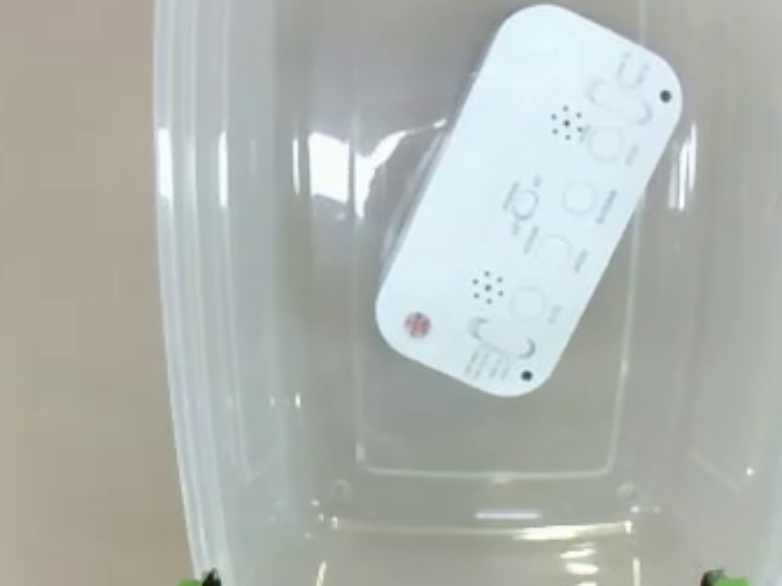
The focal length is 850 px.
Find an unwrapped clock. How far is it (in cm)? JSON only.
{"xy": [534, 196], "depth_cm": 28.7}
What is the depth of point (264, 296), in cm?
34.6
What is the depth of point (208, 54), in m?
0.239
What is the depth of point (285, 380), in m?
0.358
